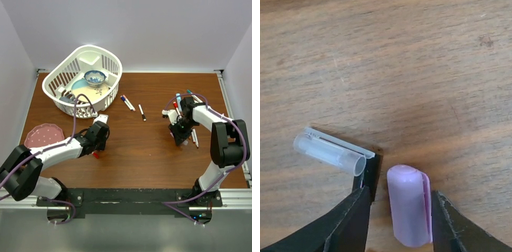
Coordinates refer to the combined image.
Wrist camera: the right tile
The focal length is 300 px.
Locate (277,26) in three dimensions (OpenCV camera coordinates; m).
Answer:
(-0.058, -0.053, 0.170)

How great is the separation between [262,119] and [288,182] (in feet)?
0.127

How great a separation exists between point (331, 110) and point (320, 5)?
0.055 metres

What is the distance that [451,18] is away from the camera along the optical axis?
0.514 ft

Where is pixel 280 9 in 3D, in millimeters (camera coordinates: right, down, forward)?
(-55, -62, 168)

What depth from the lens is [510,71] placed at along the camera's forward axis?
0.507 feet

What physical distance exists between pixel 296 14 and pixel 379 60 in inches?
1.97

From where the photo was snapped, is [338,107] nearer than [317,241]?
No

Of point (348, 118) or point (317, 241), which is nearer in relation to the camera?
point (317, 241)

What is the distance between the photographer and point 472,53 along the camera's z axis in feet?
0.514

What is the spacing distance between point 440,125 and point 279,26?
102mm

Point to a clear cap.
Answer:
[329,150]

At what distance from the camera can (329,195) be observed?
17.4 centimetres

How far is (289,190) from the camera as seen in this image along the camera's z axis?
17.7 centimetres

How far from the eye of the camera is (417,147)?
6.50 inches

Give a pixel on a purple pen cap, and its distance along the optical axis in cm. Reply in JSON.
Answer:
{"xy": [409, 207], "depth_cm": 15.1}

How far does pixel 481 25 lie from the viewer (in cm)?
15.5

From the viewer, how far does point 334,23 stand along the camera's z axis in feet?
0.542
